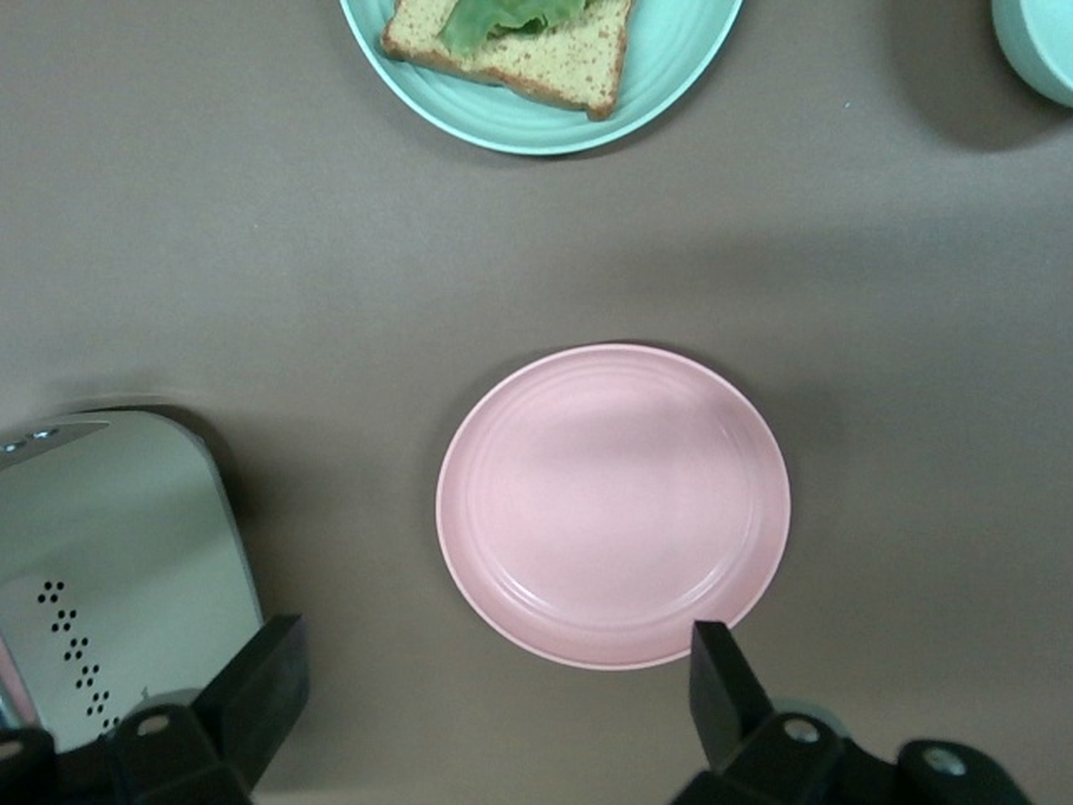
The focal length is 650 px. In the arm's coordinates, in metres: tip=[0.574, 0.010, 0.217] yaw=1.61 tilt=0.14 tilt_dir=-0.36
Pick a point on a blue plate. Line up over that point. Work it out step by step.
Blue plate: pixel (676, 34)
Spot straight below the gripper: (544, 434)
Gap right in the image ≈ 0.069 m
Gap up in the image ≈ 0.206 m
Image right, in the arm's axes = (cos(yaw), sin(yaw)) = (cos(1.61), sin(1.61)) = (-0.039, 0.999)
Image up, in the arm's axes = (-sin(yaw), cos(yaw)) = (-0.999, -0.039)
Move = gap right × image right + gap up × image up = 0.069 × (-0.039, 0.999) + 0.206 × (-0.999, -0.039) = (-0.208, 0.061) m
New position = tip + move = (0.574, 0.010) + (-0.208, 0.061) = (0.366, 0.071) m
Length of the move = √((-0.208)² + 0.061²) = 0.217 m
Lined up before the move (within 0.02 m)? 0.217 ≥ 0.02, so no
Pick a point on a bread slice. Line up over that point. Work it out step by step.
Bread slice: pixel (567, 66)
Spot straight below the gripper: (544, 434)
Gap right in the image ≈ 0.015 m
Gap up in the image ≈ 0.190 m
Image right, in the arm's axes = (cos(yaw), sin(yaw)) = (cos(1.61), sin(1.61)) = (-0.039, 0.999)
Image up, in the arm's axes = (-sin(yaw), cos(yaw)) = (-0.999, -0.039)
Move = gap right × image right + gap up × image up = 0.015 × (-0.039, 0.999) + 0.190 × (-0.999, -0.039) = (-0.190, 0.008) m
New position = tip + move = (0.574, 0.010) + (-0.190, 0.008) = (0.384, 0.018) m
Length of the move = √((-0.190)² + 0.008²) = 0.190 m
Lined up before the move (within 0.02 m)? 0.190 ≥ 0.02, so no
